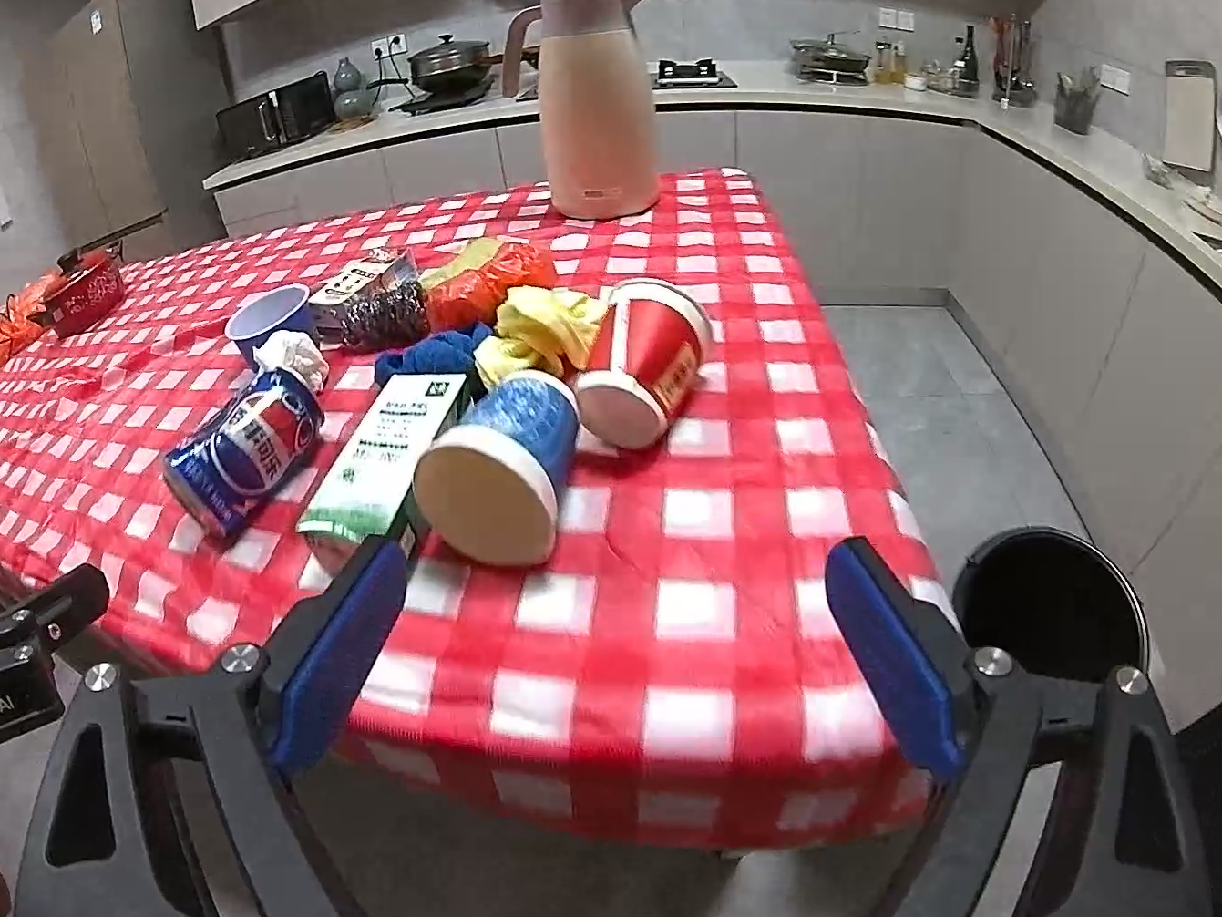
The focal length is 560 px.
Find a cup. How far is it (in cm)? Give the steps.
Pixel: (655, 335)
Edge pixels: (609, 443), (675, 286)
Size in the image = √((675 - 609)² + (443 - 286)²) = 170 px
Physical size ≈ 9.9 cm
Depth = focal length · physical size / size in the image = 560 · 9.9 / 170 = 32.6 cm
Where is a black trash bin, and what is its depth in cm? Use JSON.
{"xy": [1041, 594], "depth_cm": 45.0}
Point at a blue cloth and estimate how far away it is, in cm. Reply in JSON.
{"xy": [448, 352], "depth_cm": 34.0}
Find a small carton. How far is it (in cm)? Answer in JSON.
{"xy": [362, 499], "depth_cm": 24.8}
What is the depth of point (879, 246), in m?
1.826
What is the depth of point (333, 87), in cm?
195.5
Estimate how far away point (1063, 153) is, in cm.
107.9
